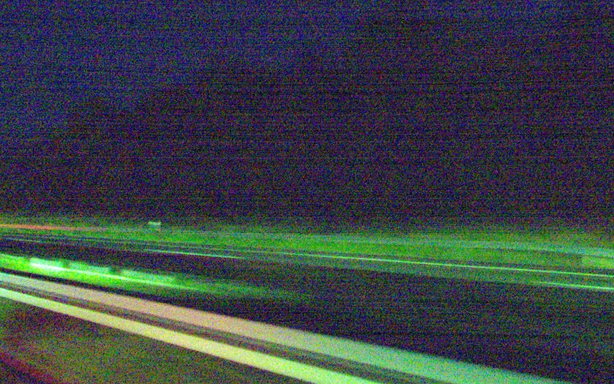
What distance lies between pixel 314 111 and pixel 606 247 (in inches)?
830

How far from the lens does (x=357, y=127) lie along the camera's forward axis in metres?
32.2

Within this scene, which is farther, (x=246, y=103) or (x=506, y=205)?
(x=246, y=103)

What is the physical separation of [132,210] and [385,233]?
91.6 ft

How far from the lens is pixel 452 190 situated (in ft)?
91.4

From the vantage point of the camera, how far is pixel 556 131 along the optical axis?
2842 cm

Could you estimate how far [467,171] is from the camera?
88.8 ft

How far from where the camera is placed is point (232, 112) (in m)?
40.5

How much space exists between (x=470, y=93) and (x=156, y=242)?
23.9m

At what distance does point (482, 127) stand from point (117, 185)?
3636cm

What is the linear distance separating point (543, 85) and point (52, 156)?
56237mm

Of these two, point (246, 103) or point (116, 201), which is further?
point (116, 201)

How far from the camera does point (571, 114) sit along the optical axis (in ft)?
82.8

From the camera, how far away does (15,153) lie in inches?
3146

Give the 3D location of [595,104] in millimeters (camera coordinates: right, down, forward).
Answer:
(13405, -3924, 24467)

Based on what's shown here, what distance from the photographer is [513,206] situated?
2596cm

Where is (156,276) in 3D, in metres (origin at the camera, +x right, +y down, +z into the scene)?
(-3.71, 2.03, 13.09)

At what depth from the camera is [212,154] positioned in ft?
135

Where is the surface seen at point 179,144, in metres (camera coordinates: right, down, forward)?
(-10.57, -3.76, 43.92)

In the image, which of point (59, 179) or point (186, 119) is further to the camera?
point (59, 179)

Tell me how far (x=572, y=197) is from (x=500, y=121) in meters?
5.10

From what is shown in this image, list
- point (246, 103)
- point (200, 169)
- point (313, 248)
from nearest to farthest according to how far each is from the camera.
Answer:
1. point (313, 248)
2. point (200, 169)
3. point (246, 103)

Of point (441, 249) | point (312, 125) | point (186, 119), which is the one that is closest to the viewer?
point (441, 249)
